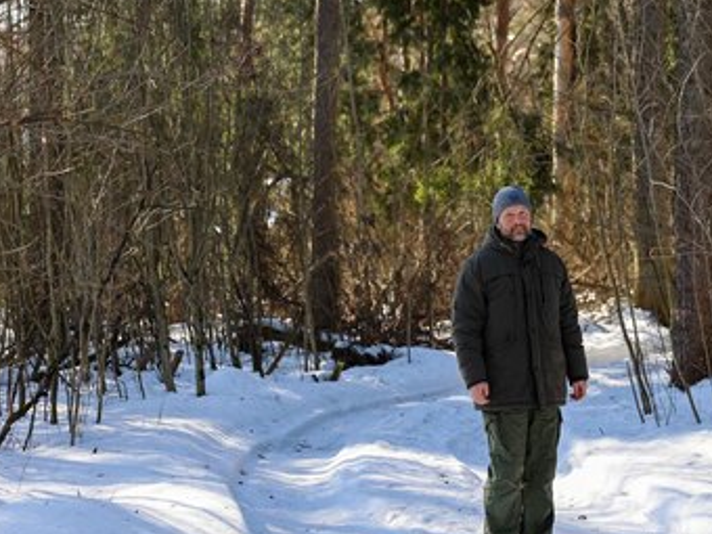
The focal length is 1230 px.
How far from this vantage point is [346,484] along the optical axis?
9.11 meters

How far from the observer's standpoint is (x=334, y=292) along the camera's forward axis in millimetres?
18294

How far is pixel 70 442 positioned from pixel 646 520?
5.13m

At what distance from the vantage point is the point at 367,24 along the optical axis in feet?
93.8

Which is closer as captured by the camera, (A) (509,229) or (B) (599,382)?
(A) (509,229)

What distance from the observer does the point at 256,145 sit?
1528 centimetres

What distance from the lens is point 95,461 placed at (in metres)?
9.63

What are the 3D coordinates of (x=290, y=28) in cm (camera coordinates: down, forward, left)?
(-434, 2228, 120)

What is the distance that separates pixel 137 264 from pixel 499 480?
861 cm

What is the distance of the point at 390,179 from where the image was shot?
22.9m

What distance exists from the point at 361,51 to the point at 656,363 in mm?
14629

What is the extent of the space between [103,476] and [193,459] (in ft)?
3.32

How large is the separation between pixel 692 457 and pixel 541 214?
14.0 meters

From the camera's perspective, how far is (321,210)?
686 inches

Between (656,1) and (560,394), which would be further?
(656,1)

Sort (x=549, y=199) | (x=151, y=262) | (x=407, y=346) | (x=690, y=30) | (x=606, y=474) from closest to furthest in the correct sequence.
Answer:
(x=606, y=474)
(x=690, y=30)
(x=151, y=262)
(x=407, y=346)
(x=549, y=199)

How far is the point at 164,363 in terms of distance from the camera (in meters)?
13.8

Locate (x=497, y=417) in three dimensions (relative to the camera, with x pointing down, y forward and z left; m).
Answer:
(0.78, 6.32, -0.73)

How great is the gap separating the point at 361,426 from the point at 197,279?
326cm

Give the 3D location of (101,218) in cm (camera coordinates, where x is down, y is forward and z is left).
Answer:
(-44, 1138, 231)

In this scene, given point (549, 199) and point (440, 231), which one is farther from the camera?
point (549, 199)

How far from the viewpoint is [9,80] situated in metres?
6.55

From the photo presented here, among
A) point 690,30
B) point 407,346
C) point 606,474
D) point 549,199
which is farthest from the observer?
point 549,199
